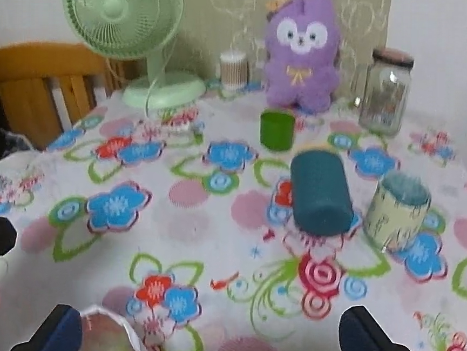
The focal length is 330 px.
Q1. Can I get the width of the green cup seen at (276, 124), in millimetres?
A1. 50 mm.

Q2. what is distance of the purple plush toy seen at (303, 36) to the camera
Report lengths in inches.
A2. 19.9 in.

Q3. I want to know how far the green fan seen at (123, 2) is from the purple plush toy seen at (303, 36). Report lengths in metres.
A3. 0.309 m.

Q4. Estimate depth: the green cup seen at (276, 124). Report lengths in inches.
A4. 17.7 in.

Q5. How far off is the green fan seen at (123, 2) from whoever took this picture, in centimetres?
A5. 43.0 cm.

